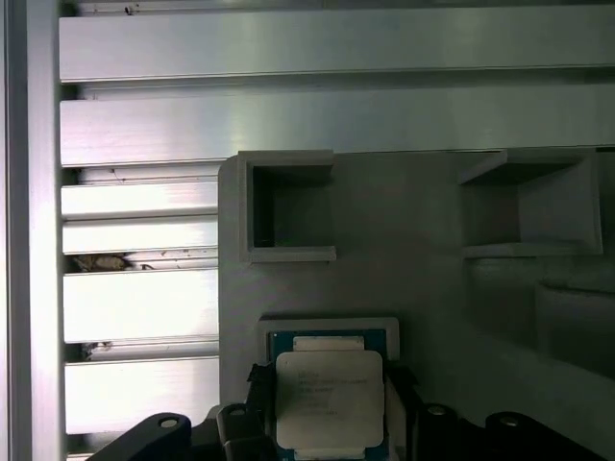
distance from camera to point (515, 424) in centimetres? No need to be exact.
10 cm
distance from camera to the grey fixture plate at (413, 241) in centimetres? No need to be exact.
17 cm
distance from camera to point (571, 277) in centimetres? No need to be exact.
17 cm
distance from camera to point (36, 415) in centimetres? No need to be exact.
17 cm
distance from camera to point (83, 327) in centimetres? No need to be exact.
17 cm
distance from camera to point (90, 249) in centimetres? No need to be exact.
17 cm
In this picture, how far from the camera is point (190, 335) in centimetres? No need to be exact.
17 cm
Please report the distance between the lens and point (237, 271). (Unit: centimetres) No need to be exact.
17 cm
